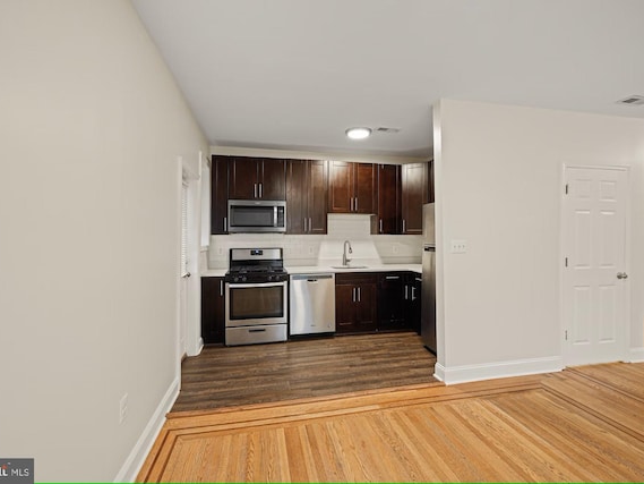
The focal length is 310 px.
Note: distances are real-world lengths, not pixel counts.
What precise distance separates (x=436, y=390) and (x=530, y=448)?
32.0 inches

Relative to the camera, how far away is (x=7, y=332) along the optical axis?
35.3 inches

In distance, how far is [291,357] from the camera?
3.43 metres

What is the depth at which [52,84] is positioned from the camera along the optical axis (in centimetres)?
107

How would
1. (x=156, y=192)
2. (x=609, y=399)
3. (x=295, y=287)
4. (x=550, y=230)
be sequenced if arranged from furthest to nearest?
(x=295, y=287), (x=550, y=230), (x=609, y=399), (x=156, y=192)

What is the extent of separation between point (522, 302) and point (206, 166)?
3.88m

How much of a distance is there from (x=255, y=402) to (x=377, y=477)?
1144 millimetres

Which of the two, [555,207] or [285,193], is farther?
[285,193]

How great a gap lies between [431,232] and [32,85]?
129 inches

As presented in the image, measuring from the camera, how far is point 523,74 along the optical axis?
2388 millimetres

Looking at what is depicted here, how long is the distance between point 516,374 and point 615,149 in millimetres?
2547

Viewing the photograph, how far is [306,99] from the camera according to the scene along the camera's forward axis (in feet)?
9.18

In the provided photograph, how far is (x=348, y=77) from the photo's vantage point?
242 centimetres

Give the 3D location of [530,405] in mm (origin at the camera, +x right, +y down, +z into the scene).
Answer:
(1649, 1294, 2447)

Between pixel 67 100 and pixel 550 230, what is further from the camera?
pixel 550 230

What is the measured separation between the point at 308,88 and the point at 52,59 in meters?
1.87

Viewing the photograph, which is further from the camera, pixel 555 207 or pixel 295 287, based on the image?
pixel 295 287

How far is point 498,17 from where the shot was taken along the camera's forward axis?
5.76 ft

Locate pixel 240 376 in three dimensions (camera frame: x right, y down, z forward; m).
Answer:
(-0.79, 1.30, 2.94)

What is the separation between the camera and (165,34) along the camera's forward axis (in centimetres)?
188

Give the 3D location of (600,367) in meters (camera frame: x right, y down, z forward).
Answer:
(2.82, 1.27, 3.13)

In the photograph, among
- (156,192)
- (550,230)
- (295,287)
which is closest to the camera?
(156,192)

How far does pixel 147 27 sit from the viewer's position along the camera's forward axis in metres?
1.82
